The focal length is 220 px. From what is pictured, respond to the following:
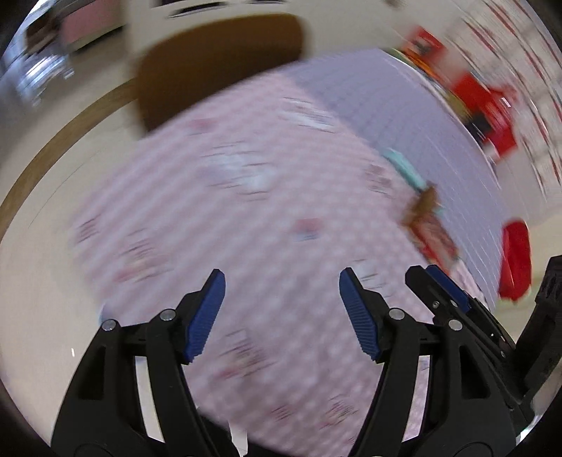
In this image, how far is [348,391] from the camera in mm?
196

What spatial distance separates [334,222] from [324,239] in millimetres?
28

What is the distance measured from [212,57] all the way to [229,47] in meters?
0.04

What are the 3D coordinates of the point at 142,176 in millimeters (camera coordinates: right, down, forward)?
(-158, -46, 205)

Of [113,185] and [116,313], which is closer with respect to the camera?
[116,313]

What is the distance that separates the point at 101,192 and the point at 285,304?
24.2 cm

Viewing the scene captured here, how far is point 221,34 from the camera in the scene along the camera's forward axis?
9.95 inches

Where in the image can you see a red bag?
[515,260]

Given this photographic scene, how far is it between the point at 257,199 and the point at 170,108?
18.6cm

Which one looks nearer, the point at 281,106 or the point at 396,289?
the point at 396,289

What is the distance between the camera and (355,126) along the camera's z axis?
339mm

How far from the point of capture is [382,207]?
0.30 meters

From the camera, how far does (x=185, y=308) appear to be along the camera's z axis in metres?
0.08

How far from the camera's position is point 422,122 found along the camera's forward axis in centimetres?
44.9

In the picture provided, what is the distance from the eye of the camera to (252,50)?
1.030 feet

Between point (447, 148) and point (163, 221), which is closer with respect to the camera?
point (163, 221)

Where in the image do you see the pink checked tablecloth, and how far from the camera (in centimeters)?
(246, 218), 23.1 centimeters

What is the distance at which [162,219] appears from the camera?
20.2 cm

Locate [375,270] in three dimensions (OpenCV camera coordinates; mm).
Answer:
(121, 70, 260)
